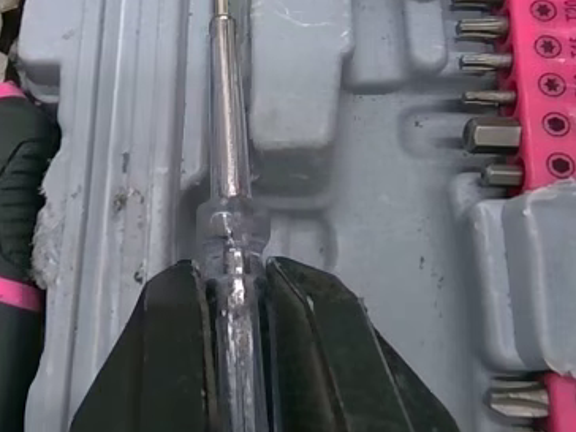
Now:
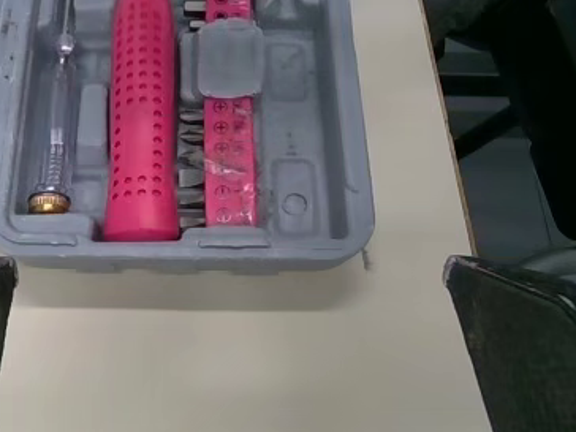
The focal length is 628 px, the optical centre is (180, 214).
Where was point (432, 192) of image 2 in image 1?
out of view
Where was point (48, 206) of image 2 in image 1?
out of view
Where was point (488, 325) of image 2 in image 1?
on the gripper
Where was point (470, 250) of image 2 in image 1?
out of view
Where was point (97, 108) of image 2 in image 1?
hidden
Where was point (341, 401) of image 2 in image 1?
out of view
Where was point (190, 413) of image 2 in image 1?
out of view
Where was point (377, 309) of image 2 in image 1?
out of view
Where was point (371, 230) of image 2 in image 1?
out of view
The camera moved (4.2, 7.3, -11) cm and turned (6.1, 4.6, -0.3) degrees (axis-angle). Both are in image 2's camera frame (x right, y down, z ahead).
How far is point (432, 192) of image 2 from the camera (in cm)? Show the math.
Same point in image 1: out of view, so can't triangulate
Depth by eye ≈ 21.4 cm
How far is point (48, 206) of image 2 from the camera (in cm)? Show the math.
Same point in image 1: out of view, so can't triangulate
Depth by eye ≈ 19.2 cm
